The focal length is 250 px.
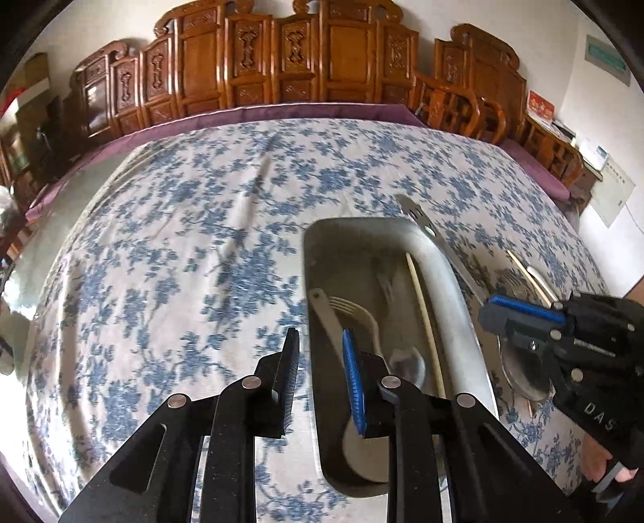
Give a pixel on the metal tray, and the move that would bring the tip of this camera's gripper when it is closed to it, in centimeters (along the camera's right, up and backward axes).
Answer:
(463,322), offset (10.9, -0.2, -3.4)

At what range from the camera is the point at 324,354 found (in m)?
0.19

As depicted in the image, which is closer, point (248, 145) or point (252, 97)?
point (248, 145)

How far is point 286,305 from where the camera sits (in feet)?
0.73

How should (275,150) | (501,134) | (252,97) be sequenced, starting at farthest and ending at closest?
(252,97), (501,134), (275,150)

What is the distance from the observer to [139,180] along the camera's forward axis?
0.35 m

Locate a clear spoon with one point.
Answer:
(407, 362)

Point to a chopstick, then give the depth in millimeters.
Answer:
(425, 318), 214 millimeters

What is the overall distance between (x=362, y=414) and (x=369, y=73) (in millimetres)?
1296

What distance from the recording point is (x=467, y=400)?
0.06m

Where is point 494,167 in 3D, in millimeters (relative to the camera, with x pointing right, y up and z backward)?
(418, 257, -449)

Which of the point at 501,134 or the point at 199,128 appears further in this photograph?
the point at 199,128

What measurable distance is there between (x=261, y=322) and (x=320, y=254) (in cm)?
8.5

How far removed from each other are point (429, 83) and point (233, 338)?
117.3 centimetres

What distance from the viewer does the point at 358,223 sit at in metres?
0.22

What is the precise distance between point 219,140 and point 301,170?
0.24m

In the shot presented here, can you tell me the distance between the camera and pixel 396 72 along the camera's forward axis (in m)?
0.87

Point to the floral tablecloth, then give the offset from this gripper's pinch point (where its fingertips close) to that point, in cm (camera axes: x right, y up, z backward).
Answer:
(181, 262), offset (-15.7, 4.8, -11.5)

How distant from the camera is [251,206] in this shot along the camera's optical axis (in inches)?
11.89

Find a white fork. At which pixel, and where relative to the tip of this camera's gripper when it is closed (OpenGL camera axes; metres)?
(354,310), offset (0.030, 0.002, -0.088)

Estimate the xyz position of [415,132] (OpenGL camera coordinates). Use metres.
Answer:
(0.228, 0.345, -0.502)

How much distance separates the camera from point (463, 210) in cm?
32.6
